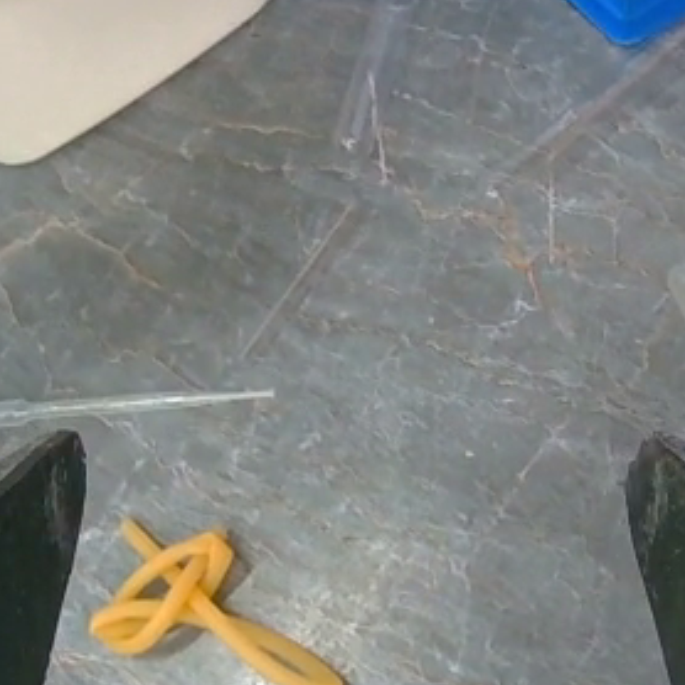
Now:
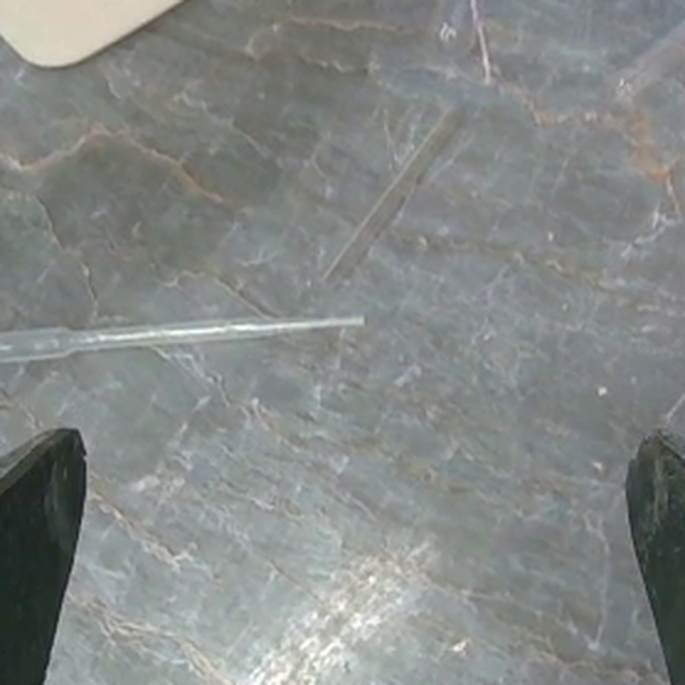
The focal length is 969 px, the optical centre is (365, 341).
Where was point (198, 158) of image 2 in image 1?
[137, 249]
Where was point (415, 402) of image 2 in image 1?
[315, 464]
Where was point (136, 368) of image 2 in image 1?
[84, 434]
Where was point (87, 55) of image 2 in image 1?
[44, 154]
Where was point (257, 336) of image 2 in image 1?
[186, 406]
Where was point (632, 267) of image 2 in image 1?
[497, 347]
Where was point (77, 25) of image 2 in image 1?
[33, 132]
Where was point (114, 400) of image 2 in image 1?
hidden
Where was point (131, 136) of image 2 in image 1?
[81, 228]
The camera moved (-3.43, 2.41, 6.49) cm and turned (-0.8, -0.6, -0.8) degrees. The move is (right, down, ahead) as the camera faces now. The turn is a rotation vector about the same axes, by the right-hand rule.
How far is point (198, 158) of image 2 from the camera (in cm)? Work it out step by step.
Match in image 1: (137, 249)
Lens distortion: small
With the camera's turn undone = (137, 249) rotated by (0.8, 0.6, 0.8) degrees = (149, 232)
Disparity in y = 232 - 158 = 74 px
Pixels from centre = 232 - 341 = -109 px
Depth = (focal length × move down - pixels from centre × move ahead) / disparity = (969 × 2.41 - (-109) × 6.49) / 74 = (2335.29 - (-707.41)) / 74 = 3042.7 / 74 = 41.1 cm
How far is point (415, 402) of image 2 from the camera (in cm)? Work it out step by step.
Match in image 1: (315, 464)
Lens distortion: small
With the camera's turn undone = (315, 464) rotated by (0.8, 0.6, 0.8) degrees = (324, 450)
Disparity in x = 324 - 415 = -91 px
Pixels from centre = 324 - 365 = -41 px
Depth = (focal length × move right - pixels from centre × move ahead) / disparity = (969 × (-3.43) - (-41) × 6.49) / (-91) = (-3323.67 - (-266.09)) / (-91) = -3057.58 / (-91) = 33.6 cm
